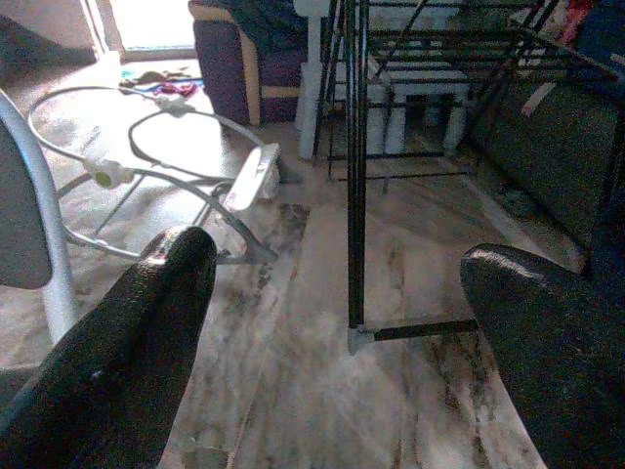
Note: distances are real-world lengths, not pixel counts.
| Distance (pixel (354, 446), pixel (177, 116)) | 98.2 cm |
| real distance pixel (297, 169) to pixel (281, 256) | 43.3 cm |
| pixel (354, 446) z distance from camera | 72.6 cm |
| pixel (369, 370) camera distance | 84.1 cm |
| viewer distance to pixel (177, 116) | 117.3 cm |
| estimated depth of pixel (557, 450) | 6.9 cm |
